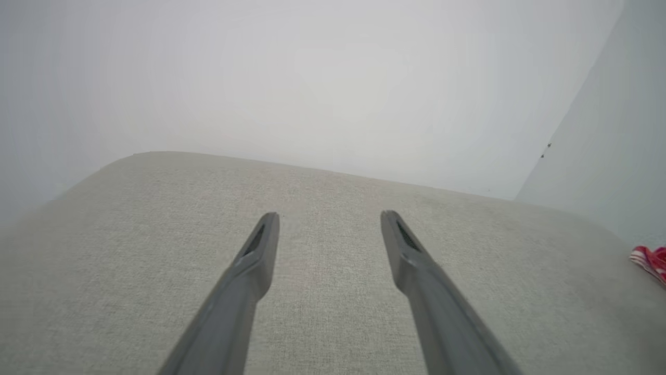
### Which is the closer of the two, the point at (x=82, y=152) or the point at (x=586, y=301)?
Closer: the point at (x=586, y=301)

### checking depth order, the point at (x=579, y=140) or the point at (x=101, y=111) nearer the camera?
The point at (x=101, y=111), it seems.

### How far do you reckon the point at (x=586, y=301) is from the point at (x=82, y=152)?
About 109.8 cm apart.

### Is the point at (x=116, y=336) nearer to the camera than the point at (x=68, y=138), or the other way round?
I'd say the point at (x=116, y=336).

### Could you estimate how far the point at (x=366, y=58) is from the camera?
About 59.8 cm.

